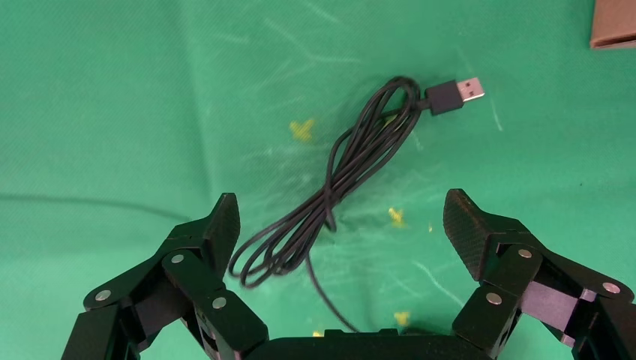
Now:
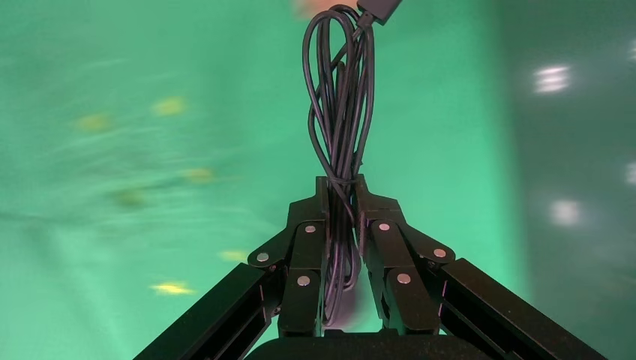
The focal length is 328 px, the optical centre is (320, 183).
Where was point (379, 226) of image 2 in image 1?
on the gripper
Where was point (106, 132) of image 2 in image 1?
[299, 138]
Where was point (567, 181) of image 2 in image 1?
out of view
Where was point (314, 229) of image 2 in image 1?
on the gripper
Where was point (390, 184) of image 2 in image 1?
[597, 261]
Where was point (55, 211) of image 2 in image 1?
hidden
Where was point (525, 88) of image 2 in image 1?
out of view
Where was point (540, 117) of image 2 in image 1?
out of view
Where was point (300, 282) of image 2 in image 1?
on the gripper
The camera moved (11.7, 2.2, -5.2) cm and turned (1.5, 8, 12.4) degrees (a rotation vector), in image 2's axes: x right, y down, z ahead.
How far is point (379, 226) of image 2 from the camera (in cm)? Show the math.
Same point in image 1: it moves with the camera, so can't triangulate
Depth by eye ≈ 11.6 cm
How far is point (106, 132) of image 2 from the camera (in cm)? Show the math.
Same point in image 1: (299, 138)
Lens distortion: small
With the camera's turn undone = (299, 138) rotated by (-1.5, -8, -12.4) degrees = (244, 156)
Parallax in x = 244 - 106 = 138 px
Pixels from centre = 244 - 320 = -76 px
Depth = (focal length · move right - pixels from centre · move ahead) / parallax = (328 · 11.7 - (-76) · (-5.2)) / 138 = (3837.6 - 395.2) / 138 = 3442.4 / 138 = 24.9 cm
